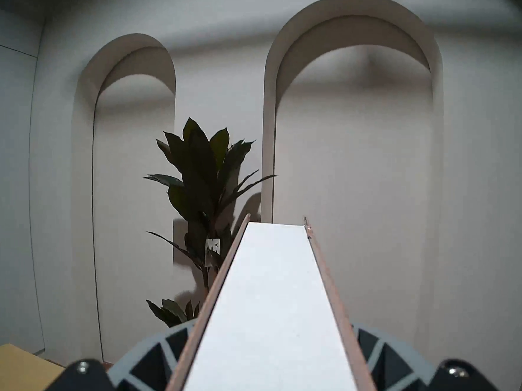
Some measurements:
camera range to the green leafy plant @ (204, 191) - 1.155 meters.
